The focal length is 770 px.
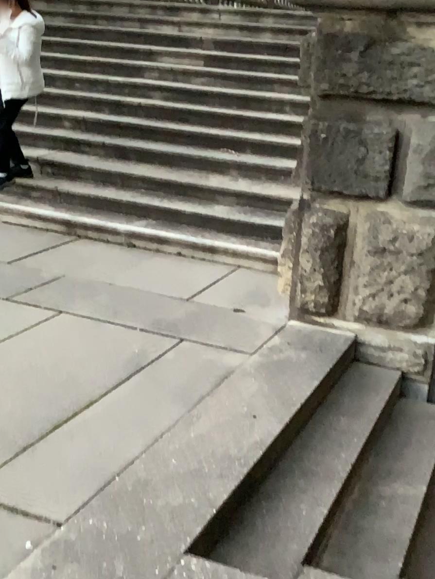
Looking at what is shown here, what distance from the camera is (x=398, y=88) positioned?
383 cm

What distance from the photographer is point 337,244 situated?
13.6 feet

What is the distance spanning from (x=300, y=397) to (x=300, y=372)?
26cm

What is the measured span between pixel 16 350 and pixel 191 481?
141 cm

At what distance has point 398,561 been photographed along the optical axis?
2.86 m

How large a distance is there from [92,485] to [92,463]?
0.15 m

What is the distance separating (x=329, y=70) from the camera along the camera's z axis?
395 cm

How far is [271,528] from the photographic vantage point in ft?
8.82

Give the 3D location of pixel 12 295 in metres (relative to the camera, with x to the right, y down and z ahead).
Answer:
(-1.17, 0.04, 4.48)

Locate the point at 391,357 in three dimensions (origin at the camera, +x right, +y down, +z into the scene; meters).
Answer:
(0.96, 0.37, 4.19)

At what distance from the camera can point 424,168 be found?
3885mm

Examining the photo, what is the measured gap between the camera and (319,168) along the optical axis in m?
4.08

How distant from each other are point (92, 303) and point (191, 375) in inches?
43.2

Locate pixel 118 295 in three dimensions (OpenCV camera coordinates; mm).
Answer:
(-589, 40, 4643)

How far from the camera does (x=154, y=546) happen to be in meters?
2.34

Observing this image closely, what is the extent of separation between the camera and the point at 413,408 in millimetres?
4086
